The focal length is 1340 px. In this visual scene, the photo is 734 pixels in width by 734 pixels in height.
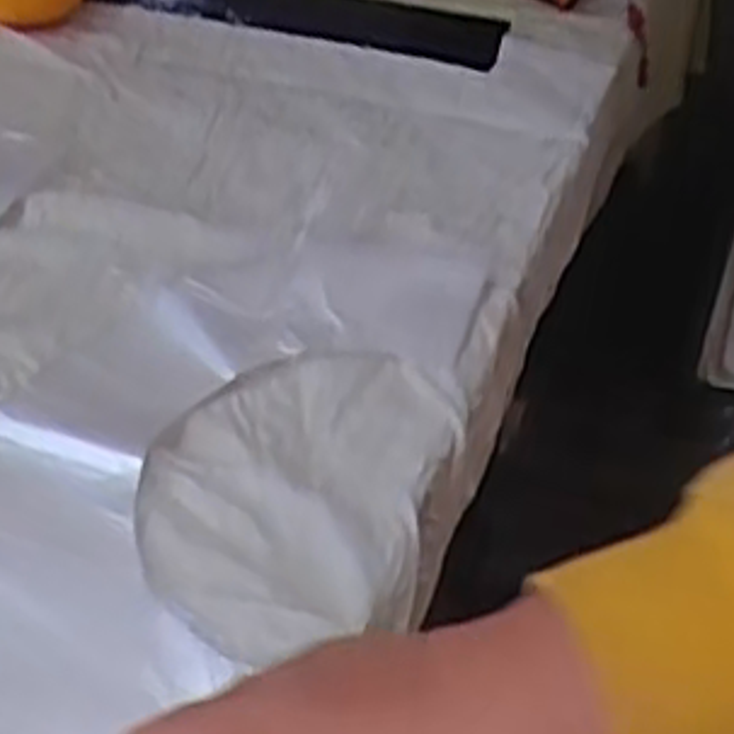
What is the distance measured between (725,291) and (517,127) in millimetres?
312

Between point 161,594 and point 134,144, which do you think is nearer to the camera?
point 161,594

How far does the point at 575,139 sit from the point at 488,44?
85mm

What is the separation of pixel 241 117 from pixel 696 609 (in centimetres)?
43.3

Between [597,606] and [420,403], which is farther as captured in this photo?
[420,403]

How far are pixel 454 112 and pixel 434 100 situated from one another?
1.9 cm

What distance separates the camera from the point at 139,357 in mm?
554

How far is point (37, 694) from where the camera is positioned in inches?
17.37

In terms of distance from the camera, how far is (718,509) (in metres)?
0.348

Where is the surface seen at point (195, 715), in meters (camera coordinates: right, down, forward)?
(-0.048, 0.097, 0.366)

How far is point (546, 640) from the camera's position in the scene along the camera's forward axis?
0.343 meters

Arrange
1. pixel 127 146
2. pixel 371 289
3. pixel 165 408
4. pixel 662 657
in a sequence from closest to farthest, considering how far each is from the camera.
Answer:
pixel 662 657 < pixel 165 408 < pixel 371 289 < pixel 127 146

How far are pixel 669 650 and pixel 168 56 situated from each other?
518 millimetres

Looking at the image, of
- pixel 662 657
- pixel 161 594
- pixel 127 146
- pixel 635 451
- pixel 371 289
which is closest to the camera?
pixel 662 657

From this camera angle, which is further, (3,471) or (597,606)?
(3,471)

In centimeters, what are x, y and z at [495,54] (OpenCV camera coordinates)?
(7.0, -16.9, 73.8)

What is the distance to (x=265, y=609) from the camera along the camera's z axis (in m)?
0.466

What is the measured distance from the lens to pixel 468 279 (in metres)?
0.620

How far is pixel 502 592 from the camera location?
740 millimetres

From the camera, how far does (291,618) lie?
1.520ft

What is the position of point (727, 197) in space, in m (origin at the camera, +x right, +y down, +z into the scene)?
(0.301, -0.141, 1.131)

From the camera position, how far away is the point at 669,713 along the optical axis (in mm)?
324

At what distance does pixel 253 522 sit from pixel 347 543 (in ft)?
0.126
